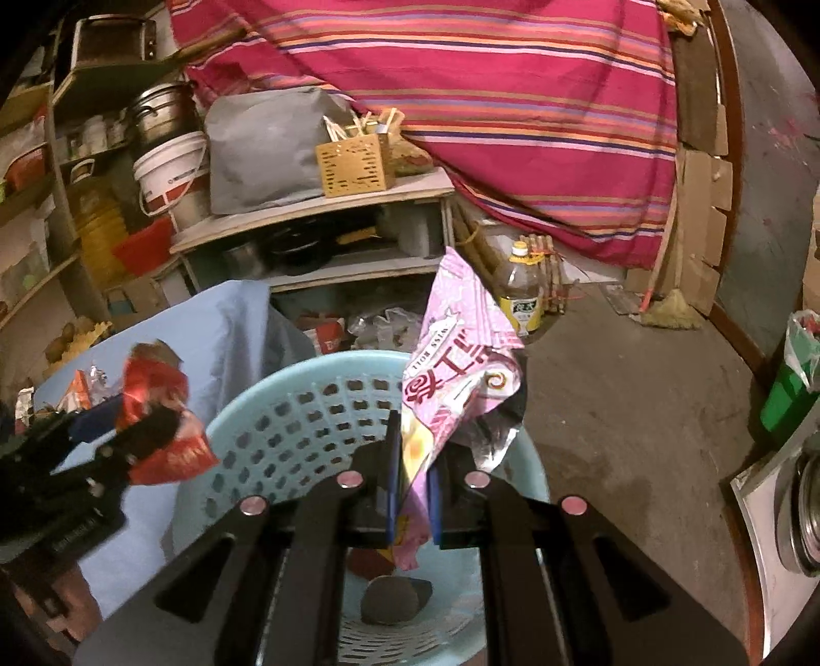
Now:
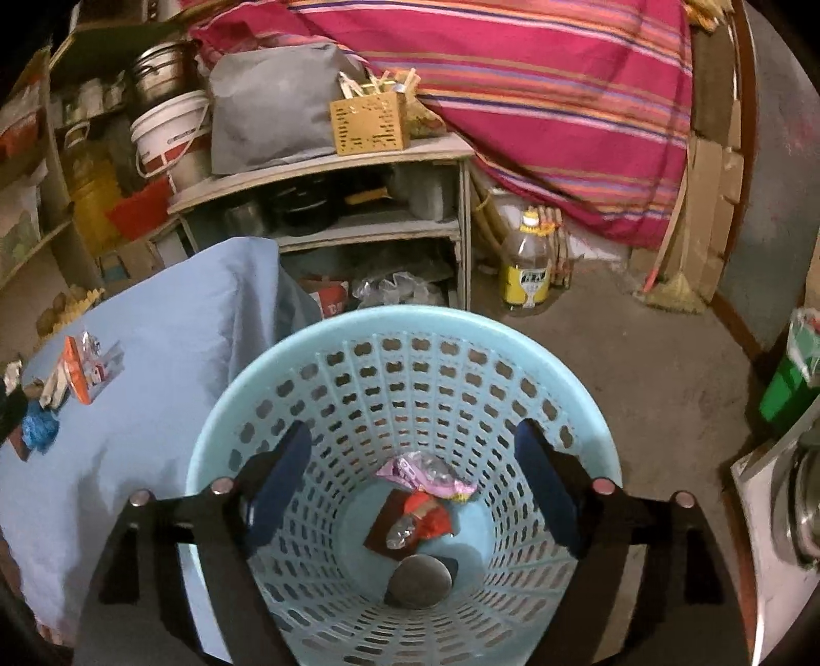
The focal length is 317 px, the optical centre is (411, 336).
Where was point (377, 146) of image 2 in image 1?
[362, 188]
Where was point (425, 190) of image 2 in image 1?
[412, 228]
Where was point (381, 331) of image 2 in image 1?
[345, 374]
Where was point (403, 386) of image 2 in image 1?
[370, 421]
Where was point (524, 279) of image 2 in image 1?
[516, 309]
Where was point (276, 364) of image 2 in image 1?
[253, 402]
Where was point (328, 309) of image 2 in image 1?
[325, 345]
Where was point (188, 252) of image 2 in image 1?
[191, 291]
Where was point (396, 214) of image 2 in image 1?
[386, 252]
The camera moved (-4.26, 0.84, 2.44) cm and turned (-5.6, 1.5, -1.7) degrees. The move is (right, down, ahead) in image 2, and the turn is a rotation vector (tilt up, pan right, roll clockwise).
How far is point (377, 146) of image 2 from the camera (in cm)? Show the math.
In image 1: (362, 188)
Lens distortion: too large to triangulate
Estimated depth ≈ 57.5 cm
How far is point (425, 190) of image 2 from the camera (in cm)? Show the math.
In image 1: (412, 228)
Lens distortion: too large to triangulate
Estimated depth ≈ 69.1 cm
